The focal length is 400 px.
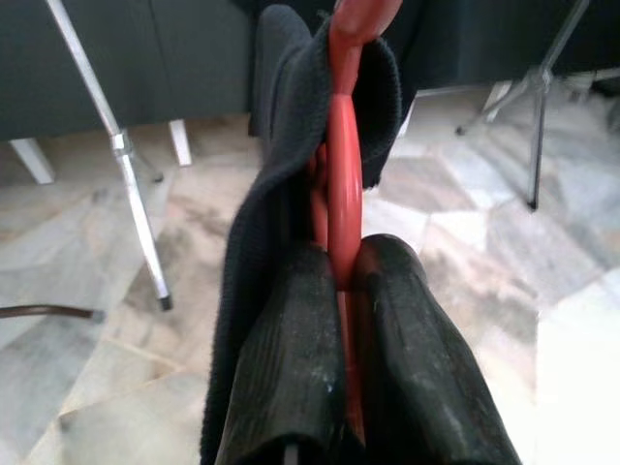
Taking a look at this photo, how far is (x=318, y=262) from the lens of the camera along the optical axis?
77 millimetres

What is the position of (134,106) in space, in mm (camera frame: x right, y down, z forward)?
(-427, -302, 938)

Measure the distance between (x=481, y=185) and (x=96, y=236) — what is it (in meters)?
1.135

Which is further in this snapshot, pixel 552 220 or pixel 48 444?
pixel 552 220

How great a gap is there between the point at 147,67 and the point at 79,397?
710mm

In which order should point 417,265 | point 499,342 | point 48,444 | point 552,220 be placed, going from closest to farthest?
point 417,265
point 48,444
point 499,342
point 552,220

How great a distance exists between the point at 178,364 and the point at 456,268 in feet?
2.330

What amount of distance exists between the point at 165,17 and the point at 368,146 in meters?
0.883

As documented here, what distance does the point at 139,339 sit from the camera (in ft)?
2.793

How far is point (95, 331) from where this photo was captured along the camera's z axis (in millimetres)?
857

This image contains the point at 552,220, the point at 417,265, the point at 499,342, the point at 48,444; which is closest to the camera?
the point at 417,265

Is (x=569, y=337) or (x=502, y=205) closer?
(x=569, y=337)

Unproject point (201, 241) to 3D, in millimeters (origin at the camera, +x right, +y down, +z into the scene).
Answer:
(-292, 26, 1030)

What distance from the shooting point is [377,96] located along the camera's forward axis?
0.095 m

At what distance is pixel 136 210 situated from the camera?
2.712 feet

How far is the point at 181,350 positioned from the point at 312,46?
2.822 ft

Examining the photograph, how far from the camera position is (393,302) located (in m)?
0.065

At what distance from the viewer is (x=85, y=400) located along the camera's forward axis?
768 mm

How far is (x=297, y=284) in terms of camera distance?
6.9cm

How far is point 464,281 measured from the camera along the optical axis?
3.279 ft

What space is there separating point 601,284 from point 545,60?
0.610 metres

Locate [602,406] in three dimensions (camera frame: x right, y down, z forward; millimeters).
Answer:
(607, 365, 819)
